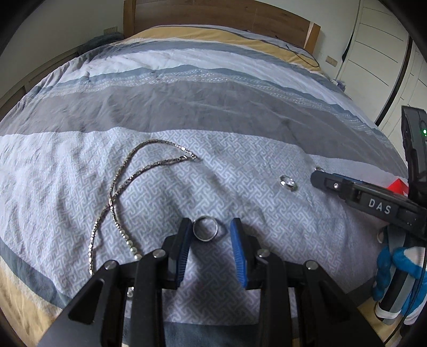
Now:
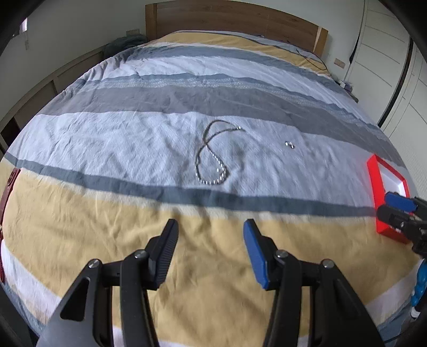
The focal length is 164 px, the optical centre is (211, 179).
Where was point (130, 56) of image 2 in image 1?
[97, 55]
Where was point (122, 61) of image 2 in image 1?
[86, 62]
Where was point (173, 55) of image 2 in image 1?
[140, 50]
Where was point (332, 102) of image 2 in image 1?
[335, 102]
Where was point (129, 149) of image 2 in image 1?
[26, 204]
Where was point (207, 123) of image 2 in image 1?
[129, 149]
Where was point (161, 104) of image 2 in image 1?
[87, 116]
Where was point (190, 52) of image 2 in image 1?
[162, 46]
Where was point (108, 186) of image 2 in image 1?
[11, 262]
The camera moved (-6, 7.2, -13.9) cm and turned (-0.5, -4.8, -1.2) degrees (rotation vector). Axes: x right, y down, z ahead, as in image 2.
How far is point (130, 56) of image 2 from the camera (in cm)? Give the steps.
Match in image 1: (97, 55)
Lens distortion: too large to triangulate
Depth by eye ≈ 72.3 cm
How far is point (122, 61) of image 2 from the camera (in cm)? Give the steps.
Match in image 1: (86, 62)
Lens distortion: too large to triangulate
Depth by eye ≈ 64.6 cm
